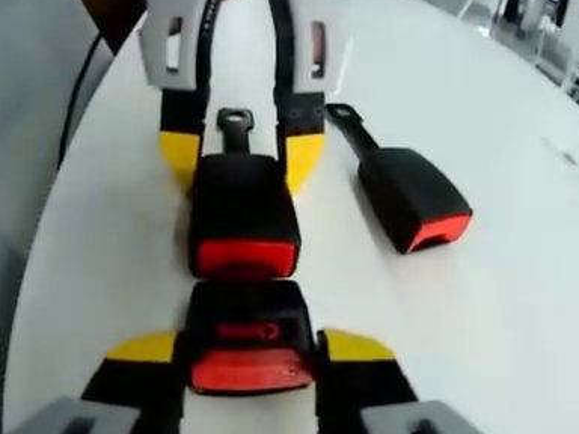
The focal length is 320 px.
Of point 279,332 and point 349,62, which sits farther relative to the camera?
point 349,62

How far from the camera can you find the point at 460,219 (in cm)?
16.9

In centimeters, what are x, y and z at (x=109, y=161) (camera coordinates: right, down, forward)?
(-12.1, -3.6, 18.9)

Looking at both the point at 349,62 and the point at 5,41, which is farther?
the point at 349,62

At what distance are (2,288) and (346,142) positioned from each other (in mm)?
260

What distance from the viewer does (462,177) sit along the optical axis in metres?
0.242

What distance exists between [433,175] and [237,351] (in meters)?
0.154

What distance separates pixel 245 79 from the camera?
0.288 meters

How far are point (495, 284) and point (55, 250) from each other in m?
0.267

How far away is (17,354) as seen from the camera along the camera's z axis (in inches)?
3.91

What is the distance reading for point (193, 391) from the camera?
115 millimetres

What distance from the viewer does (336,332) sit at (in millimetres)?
110

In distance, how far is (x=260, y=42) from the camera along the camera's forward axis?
0.362 m

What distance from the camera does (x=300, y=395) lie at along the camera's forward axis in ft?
0.402

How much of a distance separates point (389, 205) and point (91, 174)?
189mm

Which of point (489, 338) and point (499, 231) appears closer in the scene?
point (489, 338)

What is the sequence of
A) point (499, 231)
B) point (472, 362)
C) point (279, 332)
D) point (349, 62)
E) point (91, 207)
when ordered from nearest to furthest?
point (279, 332)
point (472, 362)
point (91, 207)
point (499, 231)
point (349, 62)

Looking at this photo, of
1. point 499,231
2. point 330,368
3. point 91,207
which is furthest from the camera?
point 499,231

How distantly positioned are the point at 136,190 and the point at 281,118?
98 millimetres

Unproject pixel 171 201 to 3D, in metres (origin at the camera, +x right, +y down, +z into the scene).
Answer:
(-0.069, -0.009, 0.178)

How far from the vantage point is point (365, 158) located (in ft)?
0.670

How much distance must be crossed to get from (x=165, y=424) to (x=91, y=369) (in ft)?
0.247

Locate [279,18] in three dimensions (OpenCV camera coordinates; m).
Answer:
(-0.002, -0.095, 0.132)
